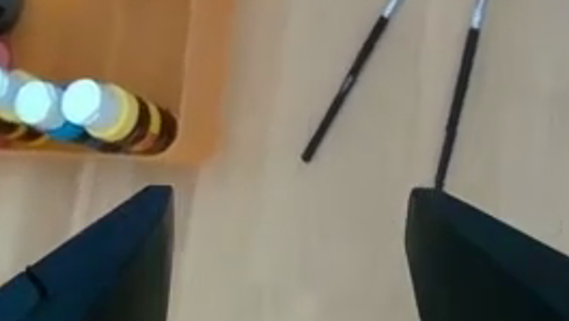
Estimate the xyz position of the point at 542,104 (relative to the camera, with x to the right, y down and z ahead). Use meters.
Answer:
(0.145, -0.033, 0.407)

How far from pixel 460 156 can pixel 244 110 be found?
141mm

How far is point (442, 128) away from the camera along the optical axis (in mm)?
423

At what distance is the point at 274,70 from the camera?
46.4 cm

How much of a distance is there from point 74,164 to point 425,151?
25.1 centimetres

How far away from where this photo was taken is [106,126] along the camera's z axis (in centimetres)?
40.2

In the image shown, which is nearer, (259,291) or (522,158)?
(522,158)

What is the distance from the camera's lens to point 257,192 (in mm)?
455

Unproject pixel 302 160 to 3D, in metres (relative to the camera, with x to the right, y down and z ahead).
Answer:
(0.010, -0.001, 0.446)

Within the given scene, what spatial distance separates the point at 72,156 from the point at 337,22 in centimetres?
21.0

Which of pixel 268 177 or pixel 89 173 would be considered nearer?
pixel 268 177

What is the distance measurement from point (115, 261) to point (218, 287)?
0.384 m

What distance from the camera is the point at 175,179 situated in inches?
18.73

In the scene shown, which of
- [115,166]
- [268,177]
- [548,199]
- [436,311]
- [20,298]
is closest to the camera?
[20,298]

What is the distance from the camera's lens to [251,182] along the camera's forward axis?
0.458 meters

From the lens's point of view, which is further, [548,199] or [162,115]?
[162,115]

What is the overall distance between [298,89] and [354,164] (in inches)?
2.46

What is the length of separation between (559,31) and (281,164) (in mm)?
183

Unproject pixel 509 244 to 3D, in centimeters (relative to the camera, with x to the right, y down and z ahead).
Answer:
(2.7, 1.0, 8.8)

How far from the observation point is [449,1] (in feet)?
1.421

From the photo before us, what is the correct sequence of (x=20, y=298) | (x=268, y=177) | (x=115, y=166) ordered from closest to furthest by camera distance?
(x=20, y=298)
(x=268, y=177)
(x=115, y=166)

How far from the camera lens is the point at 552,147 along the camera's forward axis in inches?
15.84

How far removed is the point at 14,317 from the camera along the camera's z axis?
64mm
